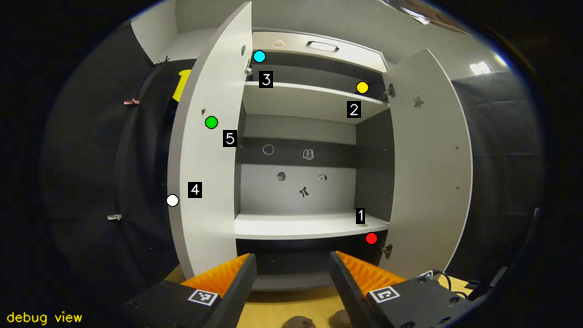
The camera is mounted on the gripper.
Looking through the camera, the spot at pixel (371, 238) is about 511 millimetres away.
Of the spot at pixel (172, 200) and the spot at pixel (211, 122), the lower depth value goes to the spot at pixel (172, 200).
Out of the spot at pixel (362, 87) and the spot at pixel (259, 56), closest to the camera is the spot at pixel (259, 56).
